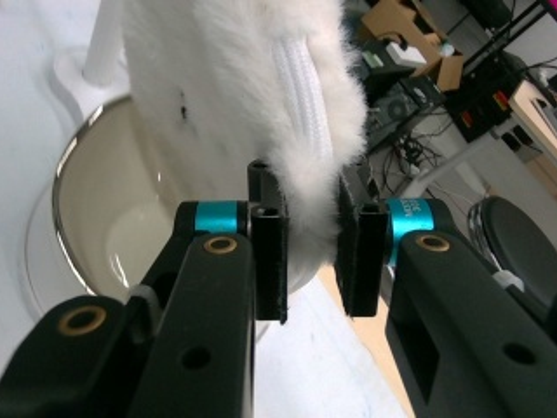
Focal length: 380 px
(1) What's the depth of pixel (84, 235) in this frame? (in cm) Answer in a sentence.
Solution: I'd estimate 19.6 centimetres.
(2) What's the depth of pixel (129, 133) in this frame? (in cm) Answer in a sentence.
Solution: I'd estimate 20.0 centimetres.
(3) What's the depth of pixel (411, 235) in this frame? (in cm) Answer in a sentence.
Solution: I'd estimate 8.0 centimetres.
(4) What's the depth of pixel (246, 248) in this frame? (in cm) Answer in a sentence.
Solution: I'd estimate 7.5 centimetres.
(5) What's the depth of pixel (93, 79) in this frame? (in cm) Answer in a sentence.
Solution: I'd estimate 26.7 centimetres.
